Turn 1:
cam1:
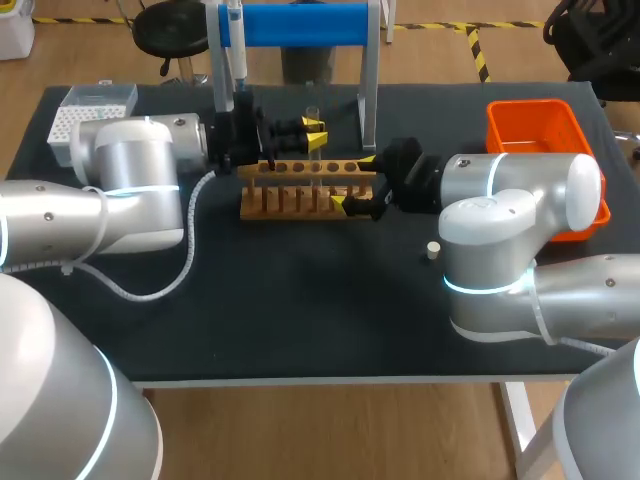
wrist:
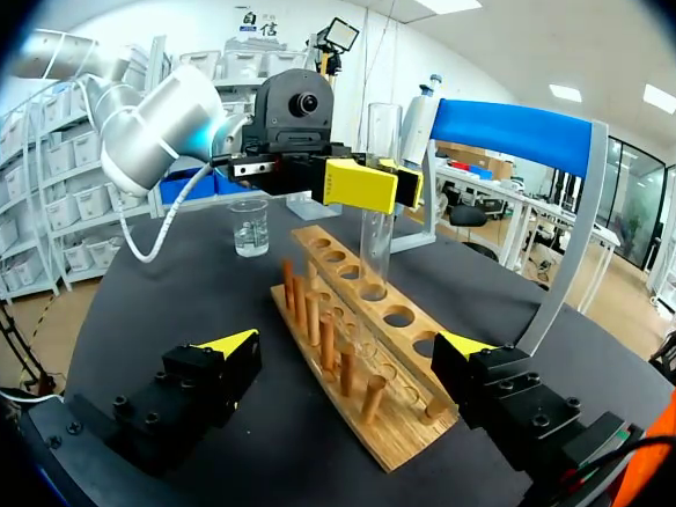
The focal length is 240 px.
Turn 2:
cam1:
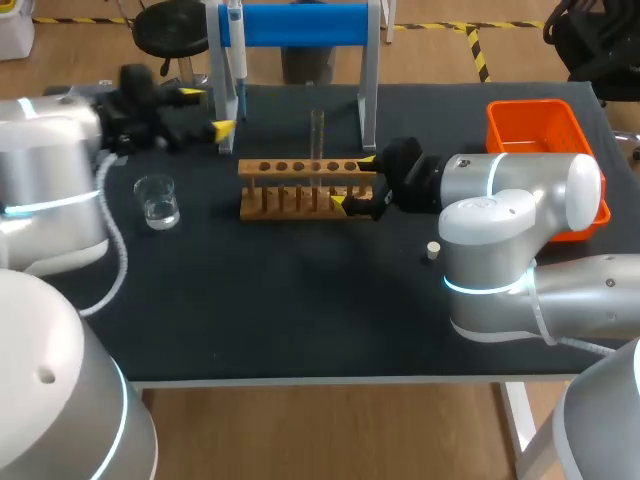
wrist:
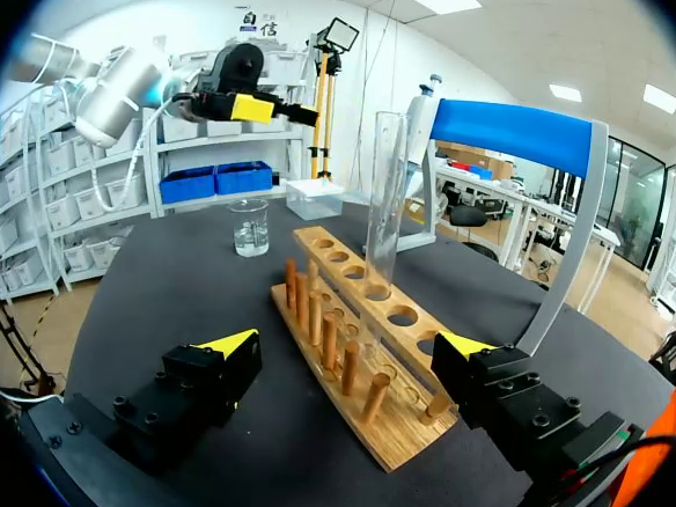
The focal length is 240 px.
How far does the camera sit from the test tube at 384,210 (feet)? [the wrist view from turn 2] 0.5 feet
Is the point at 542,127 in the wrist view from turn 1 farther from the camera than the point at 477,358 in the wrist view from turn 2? yes
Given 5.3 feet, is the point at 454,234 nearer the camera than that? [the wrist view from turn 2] no
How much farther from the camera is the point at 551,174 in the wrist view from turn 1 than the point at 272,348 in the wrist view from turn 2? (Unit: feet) 11.1 feet
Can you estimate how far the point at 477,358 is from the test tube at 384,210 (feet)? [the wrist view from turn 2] 0.3 feet
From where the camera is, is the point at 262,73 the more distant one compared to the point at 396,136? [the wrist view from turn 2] yes
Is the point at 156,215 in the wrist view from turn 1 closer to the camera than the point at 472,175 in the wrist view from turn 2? yes
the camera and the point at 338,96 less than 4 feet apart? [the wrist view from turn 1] no
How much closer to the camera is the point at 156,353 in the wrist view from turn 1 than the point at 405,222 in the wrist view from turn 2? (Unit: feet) 1.2 feet
